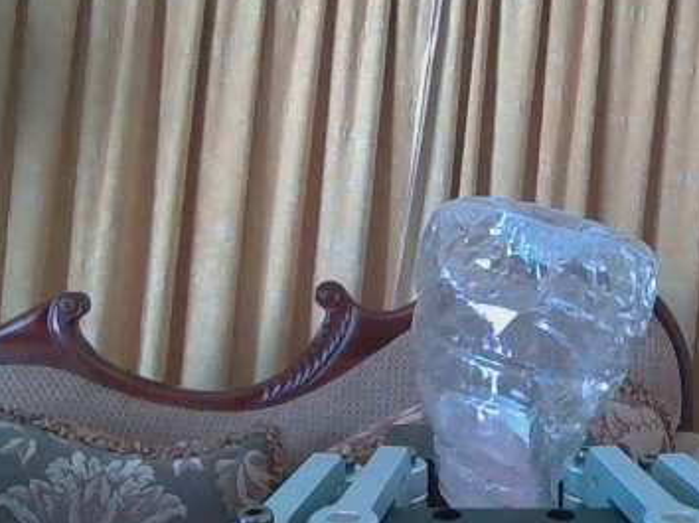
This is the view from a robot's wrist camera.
**Could you estimate how far the spot at pixel (660, 147) is from the camera?**
That's 219 cm.

**At what distance from the camera does the spot at pixel (591, 79) appear?**
Estimated at 220 cm.

**Depth estimate for the spot at pixel (208, 192), please.**
The camera is 226 cm from the spot at pixel (208, 192).

